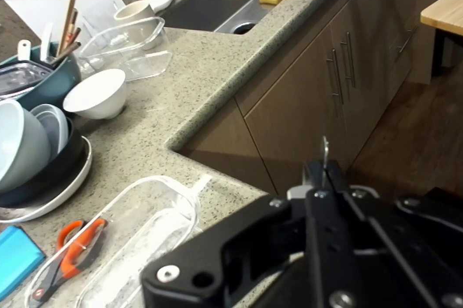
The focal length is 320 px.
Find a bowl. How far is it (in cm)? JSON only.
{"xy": [95, 100], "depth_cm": 60.3}
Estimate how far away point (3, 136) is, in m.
0.489
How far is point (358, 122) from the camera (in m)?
1.277
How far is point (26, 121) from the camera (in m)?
0.454
